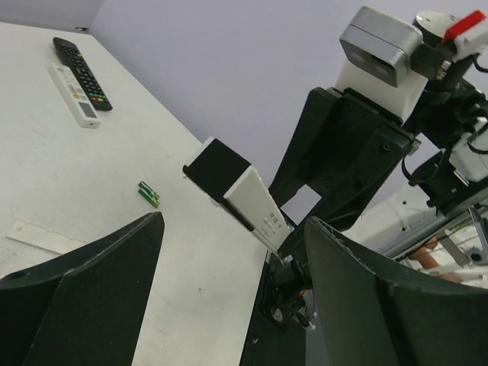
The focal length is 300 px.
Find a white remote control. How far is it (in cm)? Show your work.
Pixel: (72, 91)
Opposite edges: (64, 101), (82, 90)
Size in pixels = √((82 - 64)² + (101 - 90)²) = 21 px
True size ≈ 3.9 cm
Distance from the camera = focal length × true size / size in pixels = 300 × 3.9 / 21 = 55.7 cm
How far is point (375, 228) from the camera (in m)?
0.526
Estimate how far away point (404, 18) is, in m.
0.675
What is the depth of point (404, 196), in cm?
51.9
